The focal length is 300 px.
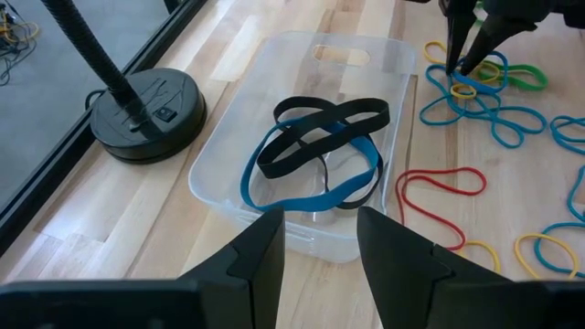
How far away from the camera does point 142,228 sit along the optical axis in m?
0.284

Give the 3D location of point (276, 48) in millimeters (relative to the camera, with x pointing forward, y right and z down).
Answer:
(411, -26, -165)

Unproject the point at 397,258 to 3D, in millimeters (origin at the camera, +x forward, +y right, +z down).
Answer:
(73, 25, 23)

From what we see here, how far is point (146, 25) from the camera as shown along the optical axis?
83.98 inches

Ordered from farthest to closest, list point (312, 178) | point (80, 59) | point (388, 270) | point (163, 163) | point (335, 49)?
point (80, 59) > point (335, 49) > point (163, 163) > point (312, 178) > point (388, 270)

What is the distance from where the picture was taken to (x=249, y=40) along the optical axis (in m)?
0.430

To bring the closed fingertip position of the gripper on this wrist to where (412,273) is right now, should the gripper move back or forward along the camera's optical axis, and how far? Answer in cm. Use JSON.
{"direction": "back", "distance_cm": 4.3}

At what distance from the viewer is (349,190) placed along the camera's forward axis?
0.252m

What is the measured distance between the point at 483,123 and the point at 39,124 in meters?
2.207

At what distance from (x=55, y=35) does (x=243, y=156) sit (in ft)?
9.221

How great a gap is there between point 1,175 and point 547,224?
2157 millimetres

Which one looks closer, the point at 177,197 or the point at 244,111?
the point at 177,197

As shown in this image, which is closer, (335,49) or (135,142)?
(135,142)

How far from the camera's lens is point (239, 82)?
383 millimetres

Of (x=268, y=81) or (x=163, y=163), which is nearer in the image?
(x=163, y=163)

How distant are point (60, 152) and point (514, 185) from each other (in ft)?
1.516

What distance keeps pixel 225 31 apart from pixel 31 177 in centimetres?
31.2

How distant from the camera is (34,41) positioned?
223.3cm

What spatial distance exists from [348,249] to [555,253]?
0.523ft

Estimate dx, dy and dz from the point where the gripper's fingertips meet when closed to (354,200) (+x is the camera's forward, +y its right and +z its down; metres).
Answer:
(0.157, 0.043, 0.011)

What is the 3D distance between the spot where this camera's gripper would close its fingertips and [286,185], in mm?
179

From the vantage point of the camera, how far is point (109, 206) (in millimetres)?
301

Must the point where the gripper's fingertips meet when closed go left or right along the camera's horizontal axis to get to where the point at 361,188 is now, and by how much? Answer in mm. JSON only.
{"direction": "right", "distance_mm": 48}

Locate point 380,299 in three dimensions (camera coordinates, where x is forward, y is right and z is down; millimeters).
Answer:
(84, 25, 38)

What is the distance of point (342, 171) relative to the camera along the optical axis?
0.288 metres

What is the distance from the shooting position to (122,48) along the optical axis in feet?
6.573

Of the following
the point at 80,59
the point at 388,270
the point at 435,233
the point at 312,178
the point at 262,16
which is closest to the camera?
the point at 388,270
